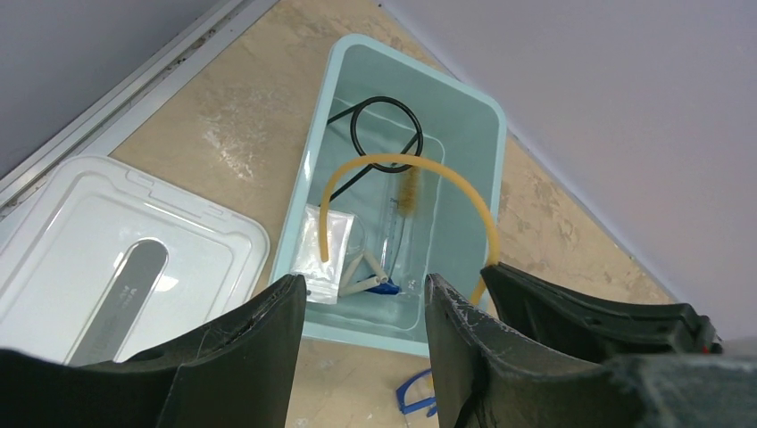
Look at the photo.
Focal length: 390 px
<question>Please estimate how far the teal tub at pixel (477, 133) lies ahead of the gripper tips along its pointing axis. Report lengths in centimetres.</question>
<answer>Around 30.7 cm</answer>
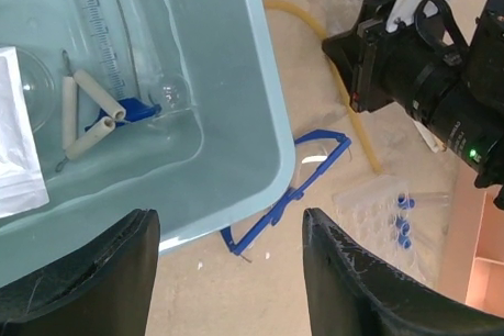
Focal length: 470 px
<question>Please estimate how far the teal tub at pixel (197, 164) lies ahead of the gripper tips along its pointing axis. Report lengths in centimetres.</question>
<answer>Around 14.4 cm</answer>
